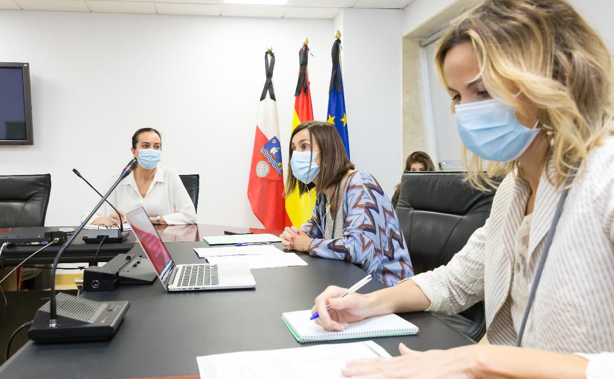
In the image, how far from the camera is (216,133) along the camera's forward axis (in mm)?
4301

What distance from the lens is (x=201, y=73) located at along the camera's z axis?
4262 mm

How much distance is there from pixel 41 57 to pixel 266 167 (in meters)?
2.18

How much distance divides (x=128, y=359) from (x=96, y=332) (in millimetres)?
106

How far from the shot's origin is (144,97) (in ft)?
13.8

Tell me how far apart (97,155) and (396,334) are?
394 cm

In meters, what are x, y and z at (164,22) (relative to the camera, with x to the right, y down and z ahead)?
(-1.28, -1.50, 4.20)

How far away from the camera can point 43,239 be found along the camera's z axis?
1829 millimetres

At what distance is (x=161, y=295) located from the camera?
1.09 m

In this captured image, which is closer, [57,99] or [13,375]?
[13,375]

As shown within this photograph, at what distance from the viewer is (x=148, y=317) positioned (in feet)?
3.03

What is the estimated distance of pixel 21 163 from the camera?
407 cm

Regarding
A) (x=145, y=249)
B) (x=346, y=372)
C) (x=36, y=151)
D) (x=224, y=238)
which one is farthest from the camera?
(x=36, y=151)

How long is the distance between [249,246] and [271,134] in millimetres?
2451

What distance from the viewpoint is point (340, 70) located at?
162 inches

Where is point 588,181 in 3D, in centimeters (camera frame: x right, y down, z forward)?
(42, -1, 70)

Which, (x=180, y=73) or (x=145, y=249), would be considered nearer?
(x=145, y=249)

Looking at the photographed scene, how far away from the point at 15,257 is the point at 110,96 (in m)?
2.73

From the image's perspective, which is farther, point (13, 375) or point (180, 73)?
point (180, 73)

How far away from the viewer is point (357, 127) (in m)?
4.17

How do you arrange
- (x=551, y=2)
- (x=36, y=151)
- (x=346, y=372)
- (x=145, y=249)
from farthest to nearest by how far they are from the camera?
(x=36, y=151) > (x=145, y=249) > (x=551, y=2) > (x=346, y=372)

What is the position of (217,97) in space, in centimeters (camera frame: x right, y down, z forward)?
(-82, -84, 429)

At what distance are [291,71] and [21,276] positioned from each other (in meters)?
2.76
